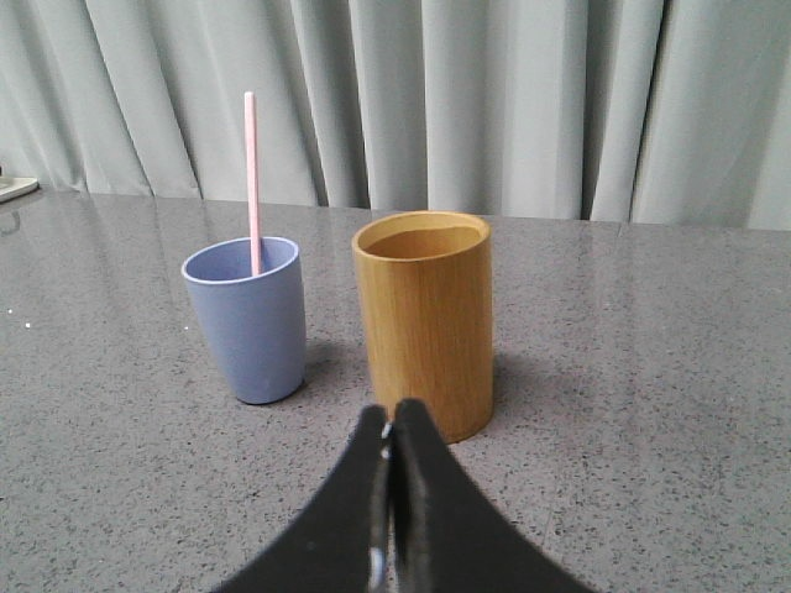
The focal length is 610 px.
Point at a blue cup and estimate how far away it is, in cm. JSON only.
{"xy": [251, 315], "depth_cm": 39.3}
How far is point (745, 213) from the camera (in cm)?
66.2
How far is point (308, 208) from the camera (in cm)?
83.8
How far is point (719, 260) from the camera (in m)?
0.579
